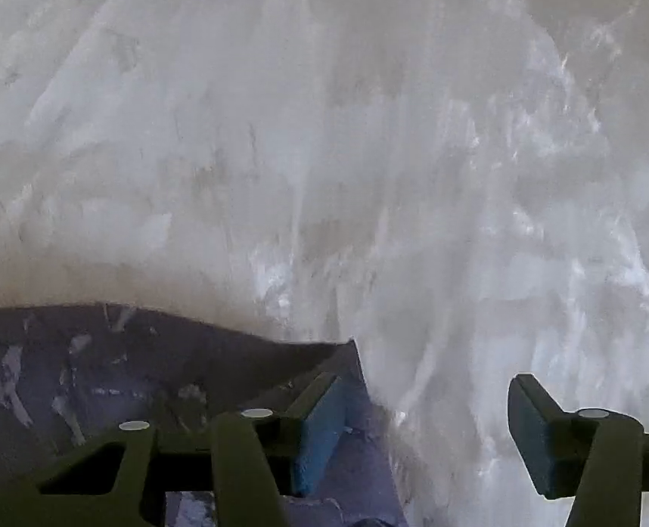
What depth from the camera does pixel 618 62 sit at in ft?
1.026

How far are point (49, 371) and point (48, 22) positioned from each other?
0.778ft

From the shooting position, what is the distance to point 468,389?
0.613 ft

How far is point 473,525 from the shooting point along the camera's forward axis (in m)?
0.165

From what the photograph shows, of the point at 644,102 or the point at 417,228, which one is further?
the point at 644,102

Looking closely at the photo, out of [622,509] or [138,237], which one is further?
[138,237]

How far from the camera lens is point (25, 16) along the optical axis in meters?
0.301

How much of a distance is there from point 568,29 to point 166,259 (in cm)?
30.1

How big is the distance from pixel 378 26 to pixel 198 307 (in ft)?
0.697

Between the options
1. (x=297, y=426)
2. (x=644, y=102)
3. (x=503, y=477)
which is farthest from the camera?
(x=644, y=102)

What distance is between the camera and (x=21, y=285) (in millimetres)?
192

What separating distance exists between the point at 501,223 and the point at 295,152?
9.6cm

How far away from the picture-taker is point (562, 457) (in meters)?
0.097

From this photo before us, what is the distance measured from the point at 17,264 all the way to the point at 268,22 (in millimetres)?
200

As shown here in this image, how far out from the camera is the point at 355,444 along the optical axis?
0.158 m

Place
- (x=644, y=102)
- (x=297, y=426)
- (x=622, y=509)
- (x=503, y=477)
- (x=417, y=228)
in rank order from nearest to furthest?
(x=622, y=509) → (x=297, y=426) → (x=503, y=477) → (x=417, y=228) → (x=644, y=102)

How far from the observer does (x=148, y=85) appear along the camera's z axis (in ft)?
0.883

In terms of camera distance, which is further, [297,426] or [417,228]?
[417,228]

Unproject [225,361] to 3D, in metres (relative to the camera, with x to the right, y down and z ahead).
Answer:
(-0.033, 0.031, 0.179)

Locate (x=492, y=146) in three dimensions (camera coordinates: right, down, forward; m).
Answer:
(0.079, -0.057, 0.258)

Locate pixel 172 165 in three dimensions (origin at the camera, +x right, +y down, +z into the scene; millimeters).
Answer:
(-67, -42, 238)

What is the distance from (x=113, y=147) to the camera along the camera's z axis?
24.1 cm

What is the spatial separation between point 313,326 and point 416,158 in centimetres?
9.8
